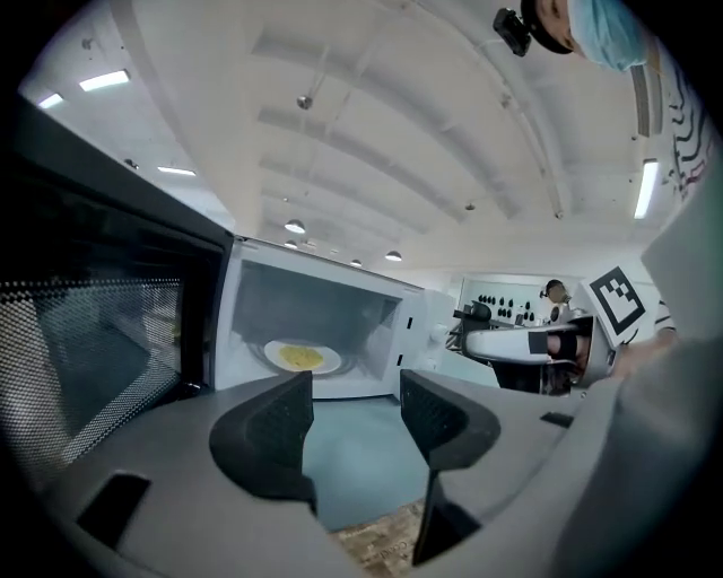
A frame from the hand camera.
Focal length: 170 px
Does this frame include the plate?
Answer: Yes
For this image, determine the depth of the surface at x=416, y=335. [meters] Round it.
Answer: 0.33
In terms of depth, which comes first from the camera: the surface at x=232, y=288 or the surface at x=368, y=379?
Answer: surface at x=232, y=288
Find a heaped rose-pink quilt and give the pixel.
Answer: Not in view
